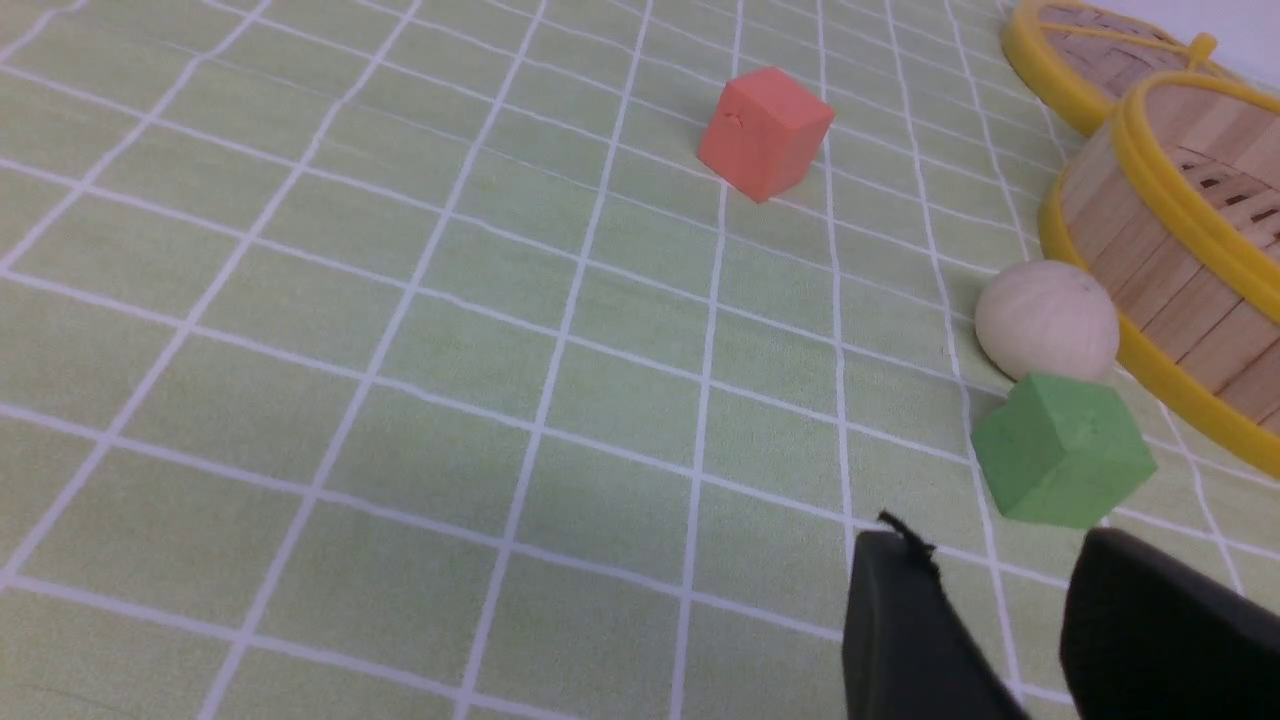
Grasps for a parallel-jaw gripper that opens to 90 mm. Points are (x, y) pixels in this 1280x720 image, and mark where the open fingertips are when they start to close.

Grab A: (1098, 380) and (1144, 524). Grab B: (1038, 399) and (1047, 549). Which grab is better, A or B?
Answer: B

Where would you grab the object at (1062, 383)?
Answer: [[995, 392], [1047, 545]]

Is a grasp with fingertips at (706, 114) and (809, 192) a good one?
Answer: Yes

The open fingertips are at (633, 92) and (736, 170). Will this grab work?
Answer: No

